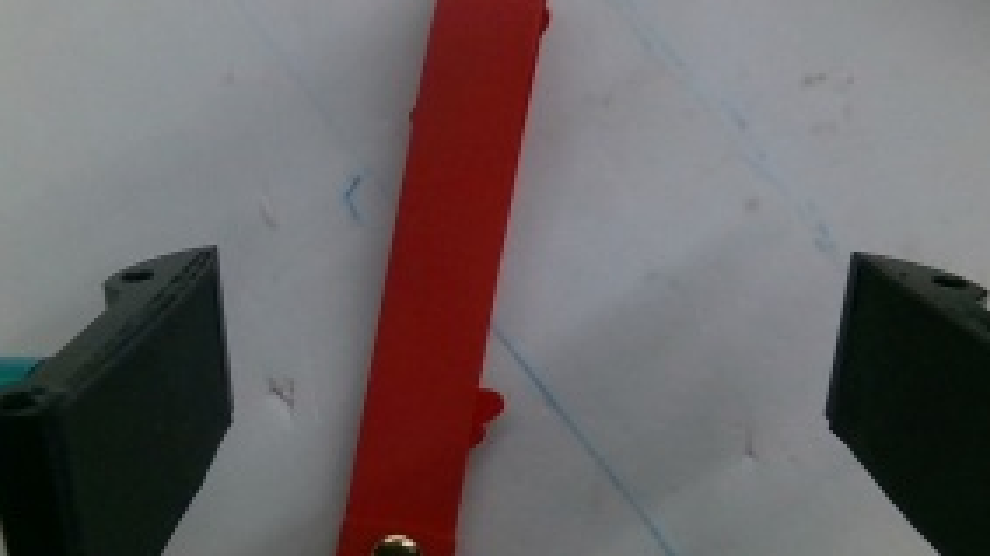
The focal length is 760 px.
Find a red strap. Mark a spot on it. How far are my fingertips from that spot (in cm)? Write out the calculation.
Where the fingertips would meet: at (519, 302), depth ≈ 11.4 cm
Red strap: at (425, 410), depth ≈ 11.2 cm
Ahead = object depth - fingertip depth = 11.2 - 11.4 = -0.2 cm
Right of the fingertips ≈ -1.4 cm
Down from the fingertips ≈ 1.6 cm
Straight-line distance = sqrt(ahead^2 + right^2 + down^2) = sqrt((-0.2)^2 + (-1.4)^2 + 1.6^2) = 2.1 cm
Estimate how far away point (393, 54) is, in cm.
13.2
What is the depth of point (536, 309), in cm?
12.3
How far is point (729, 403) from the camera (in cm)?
12.1
